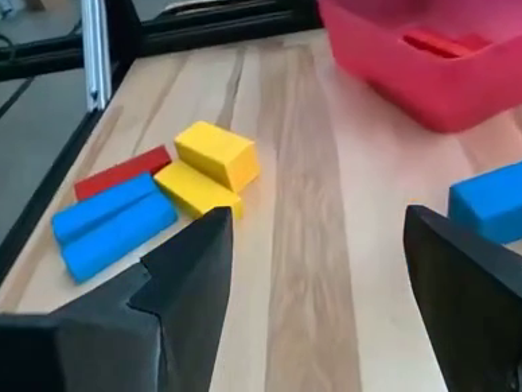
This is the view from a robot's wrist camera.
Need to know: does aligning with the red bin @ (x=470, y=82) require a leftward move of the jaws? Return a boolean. false
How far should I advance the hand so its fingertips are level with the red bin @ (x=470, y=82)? The red bin @ (x=470, y=82): 19 cm.
